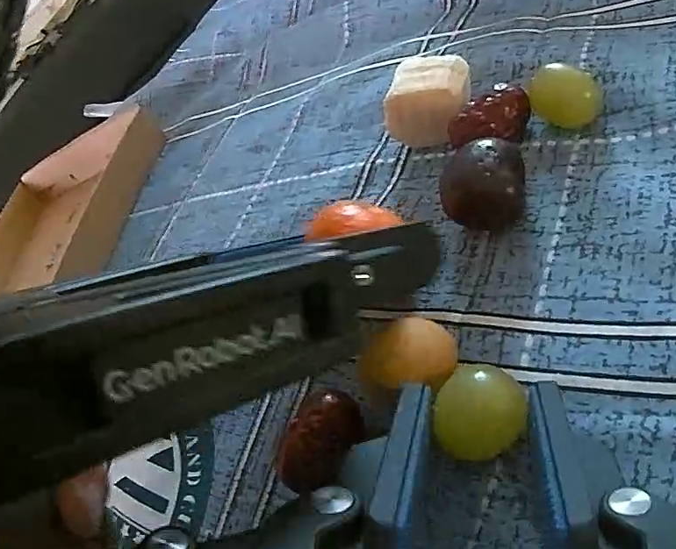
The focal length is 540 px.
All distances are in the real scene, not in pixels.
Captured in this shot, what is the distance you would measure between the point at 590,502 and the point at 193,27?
1335mm

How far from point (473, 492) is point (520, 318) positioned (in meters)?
0.048

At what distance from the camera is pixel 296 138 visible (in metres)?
0.268

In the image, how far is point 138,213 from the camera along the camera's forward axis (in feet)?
1.133

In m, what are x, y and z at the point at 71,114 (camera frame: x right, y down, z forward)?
(-0.640, -0.354, 1.113)

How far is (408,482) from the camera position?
8.3 cm

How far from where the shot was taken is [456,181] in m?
0.155

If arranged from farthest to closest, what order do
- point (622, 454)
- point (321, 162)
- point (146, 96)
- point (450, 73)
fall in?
point (146, 96) > point (321, 162) > point (450, 73) > point (622, 454)

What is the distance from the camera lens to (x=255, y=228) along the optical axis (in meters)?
0.240

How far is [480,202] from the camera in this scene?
15.1 centimetres

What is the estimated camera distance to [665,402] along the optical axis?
101 millimetres

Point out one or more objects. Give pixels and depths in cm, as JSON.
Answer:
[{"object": "yellow-orange fruit", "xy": [408, 350], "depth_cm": 12.9}, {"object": "red date", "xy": [320, 436], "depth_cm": 13.8}, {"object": "cardboard box", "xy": [77, 196], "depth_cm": 43.4}, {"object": "mandarin", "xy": [351, 217], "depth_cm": 15.1}, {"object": "green grape", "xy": [479, 415], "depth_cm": 11.2}]

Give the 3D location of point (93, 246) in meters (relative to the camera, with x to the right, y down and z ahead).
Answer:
(-0.157, -0.016, 0.319)

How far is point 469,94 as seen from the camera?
18.9 centimetres

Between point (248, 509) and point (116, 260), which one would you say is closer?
point (248, 509)

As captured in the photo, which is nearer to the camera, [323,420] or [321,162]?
[323,420]

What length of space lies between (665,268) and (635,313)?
0.015m

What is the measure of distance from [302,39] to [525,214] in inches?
9.49
